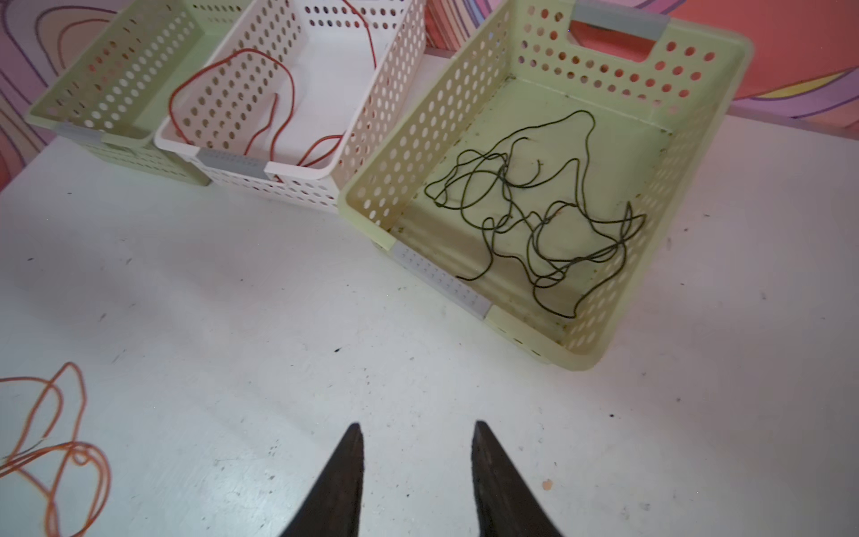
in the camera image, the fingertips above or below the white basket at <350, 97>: below
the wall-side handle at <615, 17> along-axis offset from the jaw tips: 27.6cm
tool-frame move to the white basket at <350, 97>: left 7.7cm, up 9.6cm, forward 39.1cm
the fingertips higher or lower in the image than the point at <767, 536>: higher
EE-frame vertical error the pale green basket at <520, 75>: up 11.8cm
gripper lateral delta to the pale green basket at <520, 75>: right 13.6cm
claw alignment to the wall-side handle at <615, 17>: right 19.0cm, up 15.4cm
